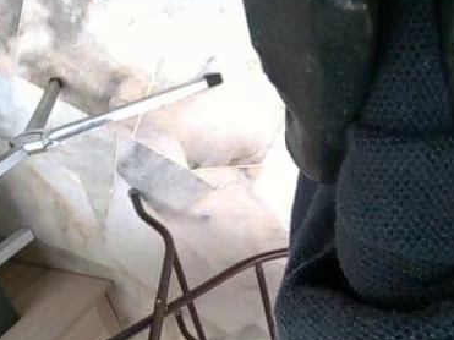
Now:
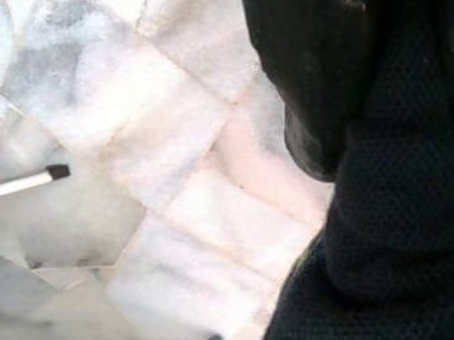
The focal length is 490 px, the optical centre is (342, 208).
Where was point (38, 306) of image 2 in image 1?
[198, 202]
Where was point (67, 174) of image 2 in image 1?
[221, 81]
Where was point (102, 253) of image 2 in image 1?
[250, 153]
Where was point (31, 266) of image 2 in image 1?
[191, 166]
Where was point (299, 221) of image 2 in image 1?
hidden
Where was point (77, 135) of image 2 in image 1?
[229, 45]
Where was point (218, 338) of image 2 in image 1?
hidden
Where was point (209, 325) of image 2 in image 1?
hidden
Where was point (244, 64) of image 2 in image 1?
out of view
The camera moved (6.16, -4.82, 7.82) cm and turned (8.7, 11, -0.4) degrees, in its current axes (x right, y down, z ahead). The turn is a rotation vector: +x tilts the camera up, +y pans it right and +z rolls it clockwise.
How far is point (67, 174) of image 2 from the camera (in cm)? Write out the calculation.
Match in image 1: (221, 81)
Lens distortion: small
Without the rotation = (221, 81) rotated by (-8.7, -11, 0.4) degrees = (121, 151)
Shift in x = 121 - 67 = 54 px
Pixels from centre = 121 - 342 = -221 px
Depth = (focal length * move right - pixels from centre * move ahead) / shift = (490 * 6.16 - (-221) * 7.82) / 54 = (3018.4 - (-1728.22)) / 54 = 4746.62 / 54 = 87.9 cm
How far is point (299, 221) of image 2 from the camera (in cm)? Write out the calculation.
Match in image 1: hidden, so can't triangulate
Depth by eye ~ 87.0 cm
